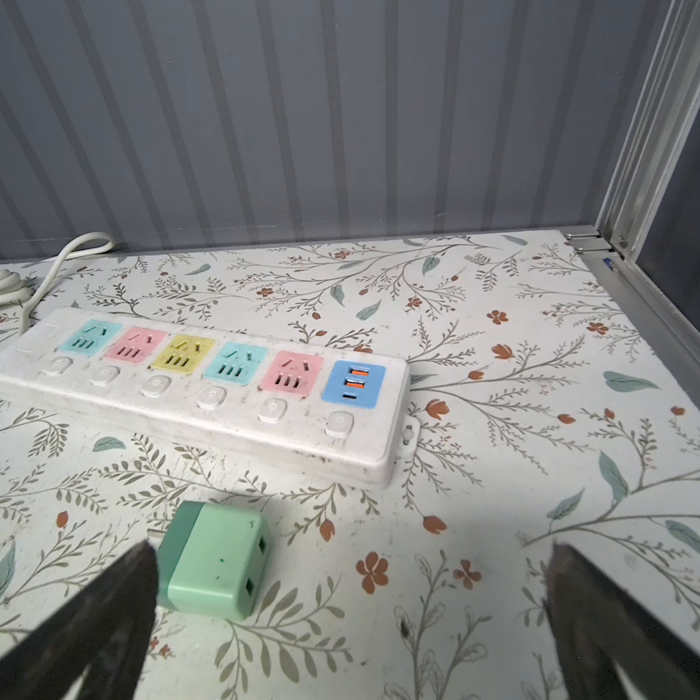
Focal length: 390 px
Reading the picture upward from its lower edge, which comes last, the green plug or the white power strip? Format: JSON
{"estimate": "the white power strip"}
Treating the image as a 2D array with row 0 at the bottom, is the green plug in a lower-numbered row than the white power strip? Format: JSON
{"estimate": "yes"}
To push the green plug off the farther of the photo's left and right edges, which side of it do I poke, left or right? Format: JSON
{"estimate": "left"}
